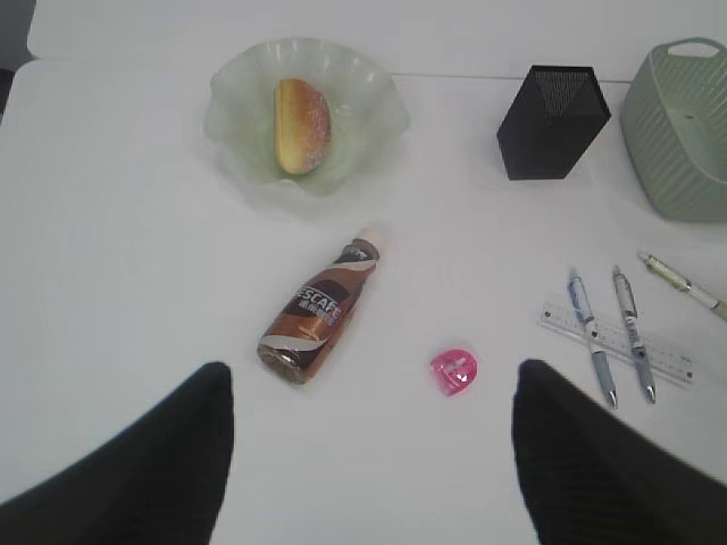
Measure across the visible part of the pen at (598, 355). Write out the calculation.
Physical size ≈ 14.3 cm
Opposite edges: (571, 273), (616, 407)
Size in the image = √((616 - 571)² + (407 - 273)²) = 141 px
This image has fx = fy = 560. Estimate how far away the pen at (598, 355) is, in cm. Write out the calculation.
Distance from the camera = focal length × physical size / size in the image = 560 × 14.3 / 141 = 56.8 cm
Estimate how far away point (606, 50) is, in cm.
79.4
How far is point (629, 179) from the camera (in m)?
0.686
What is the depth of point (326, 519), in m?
0.463
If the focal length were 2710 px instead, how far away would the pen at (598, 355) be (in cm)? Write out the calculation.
Distance from the camera = focal length × physical size / size in the image = 2710 × 14.3 / 141 = 274.8 cm
